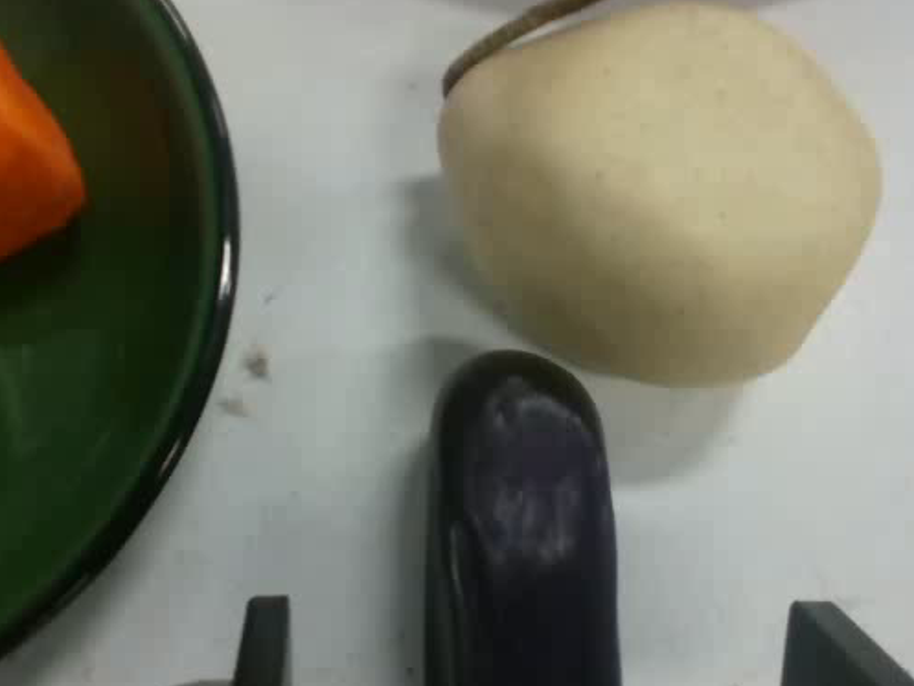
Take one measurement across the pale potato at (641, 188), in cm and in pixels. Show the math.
Real size ~ 8.7 cm
Endpoints: (441, 164), (874, 218)
Size in the image = sqrt((874 - 441)**2 + (218 - 164)**2) = 436 px
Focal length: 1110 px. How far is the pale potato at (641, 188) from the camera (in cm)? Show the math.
Distance = focal length * real size / size in the image = 1110 * 8.7 / 436 = 22.1 cm
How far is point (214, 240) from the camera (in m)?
0.246
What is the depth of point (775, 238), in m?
0.204
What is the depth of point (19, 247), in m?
0.266
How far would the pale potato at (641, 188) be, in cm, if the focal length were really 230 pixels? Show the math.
Distance = focal length * real size / size in the image = 230 * 8.7 / 436 = 4.6 cm
